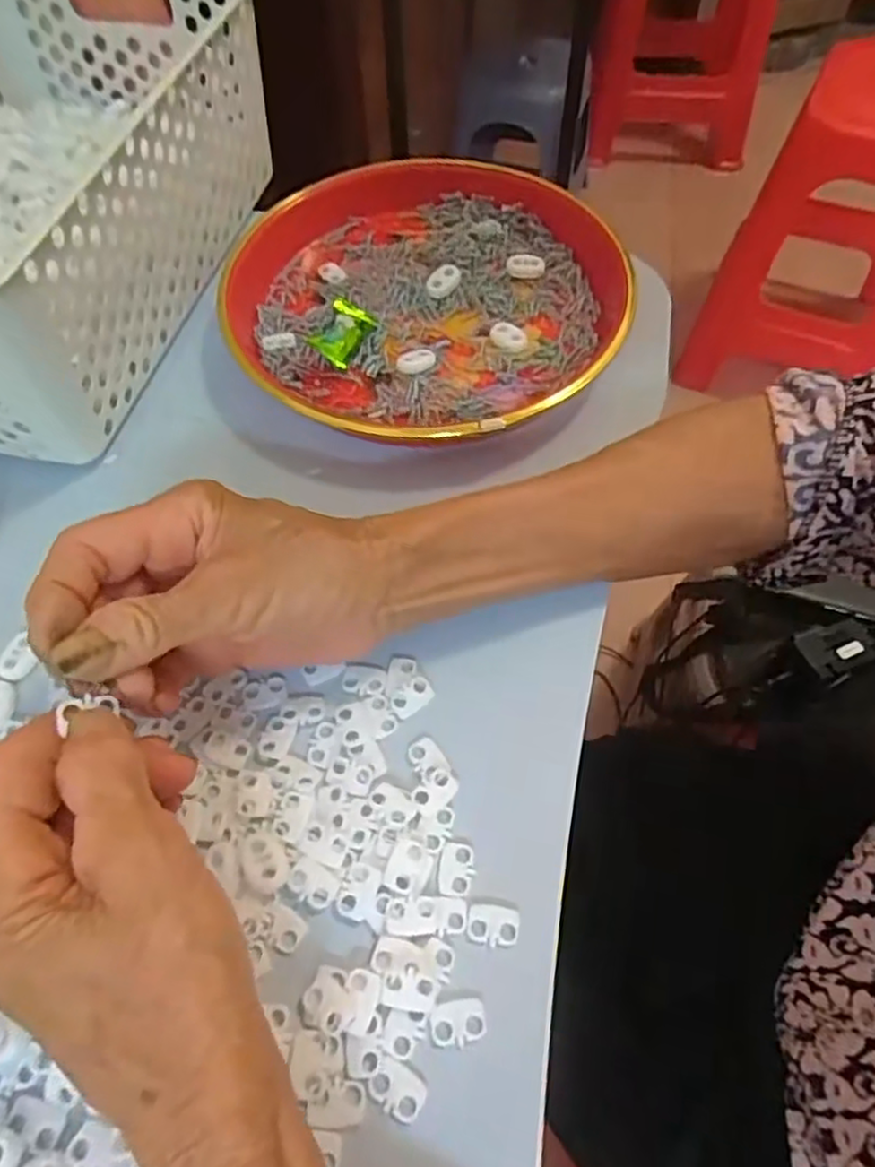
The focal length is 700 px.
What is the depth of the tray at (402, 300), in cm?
38.7
